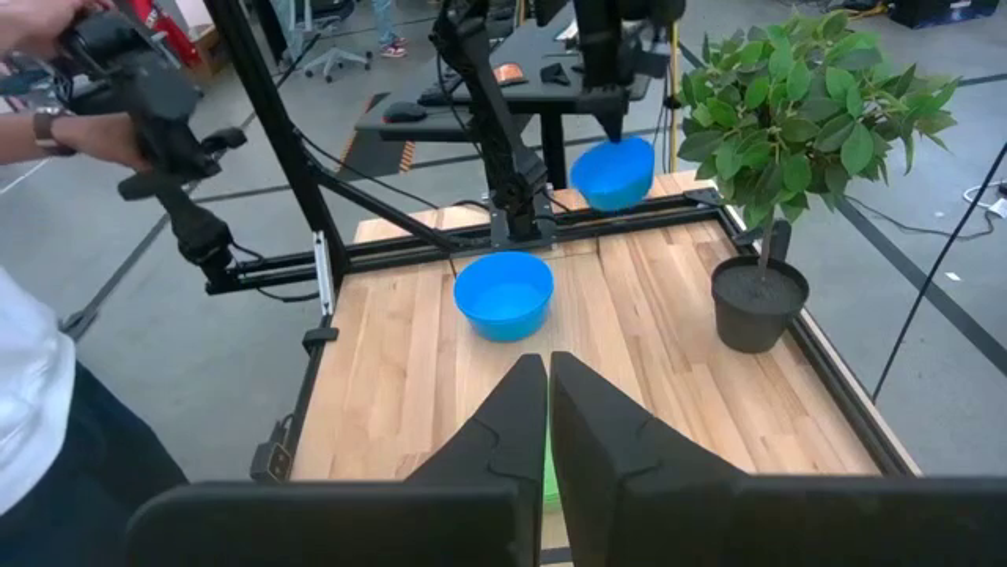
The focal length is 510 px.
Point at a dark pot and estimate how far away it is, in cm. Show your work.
Location: (757, 301)
Edge pixels: (759, 274), (759, 352)
Apparent size = 352 - 274 = 78 px
True size: about 10.6 cm
Depth = focal length * true size / apparent size = 510 * 10.6 / 78 = 69.3 cm
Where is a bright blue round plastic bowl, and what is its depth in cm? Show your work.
Location: (614, 170)
Edge pixels: (573, 183), (654, 168)
Apparent size = sqrt((654 - 573)^2 + (183 - 168)^2) = 82 px
True size: about 11.5 cm
Depth = focal length * true size / apparent size = 510 * 11.5 / 82 = 71.5 cm
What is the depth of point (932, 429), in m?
1.458
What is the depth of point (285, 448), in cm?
69.1
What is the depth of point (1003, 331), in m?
1.659
